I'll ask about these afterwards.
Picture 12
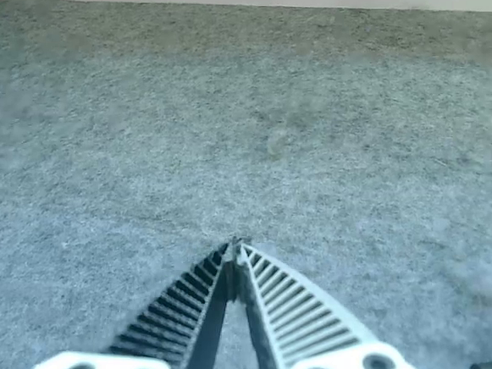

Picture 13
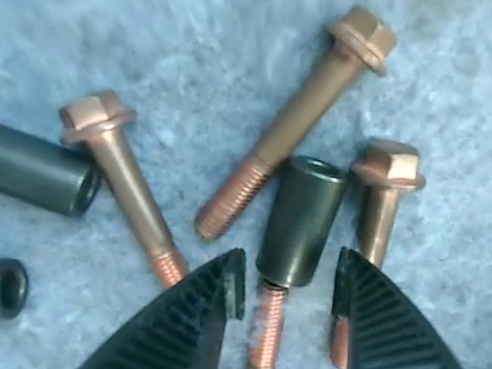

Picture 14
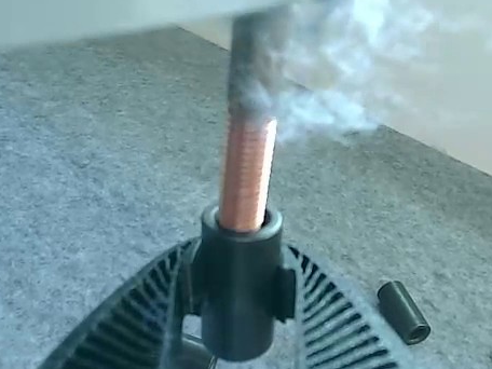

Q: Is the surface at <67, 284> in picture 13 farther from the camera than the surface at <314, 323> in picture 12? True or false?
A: true
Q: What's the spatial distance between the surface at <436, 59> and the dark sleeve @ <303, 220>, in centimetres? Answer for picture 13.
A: 5.8cm
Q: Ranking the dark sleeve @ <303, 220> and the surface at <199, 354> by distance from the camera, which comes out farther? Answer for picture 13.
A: the dark sleeve @ <303, 220>
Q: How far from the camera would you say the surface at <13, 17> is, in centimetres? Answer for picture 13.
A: 12.0cm
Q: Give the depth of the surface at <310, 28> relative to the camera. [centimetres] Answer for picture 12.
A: 39.0cm
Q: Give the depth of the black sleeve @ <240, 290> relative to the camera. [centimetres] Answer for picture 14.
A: 11.0cm
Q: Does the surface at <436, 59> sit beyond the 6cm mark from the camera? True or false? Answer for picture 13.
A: true
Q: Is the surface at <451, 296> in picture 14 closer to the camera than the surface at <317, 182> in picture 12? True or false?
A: false
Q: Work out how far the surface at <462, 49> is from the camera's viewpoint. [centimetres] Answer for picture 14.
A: 44.0cm
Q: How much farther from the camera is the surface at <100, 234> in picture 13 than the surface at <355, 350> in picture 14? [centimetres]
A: 4.8cm
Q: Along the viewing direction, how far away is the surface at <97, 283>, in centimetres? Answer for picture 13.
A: 14.0cm
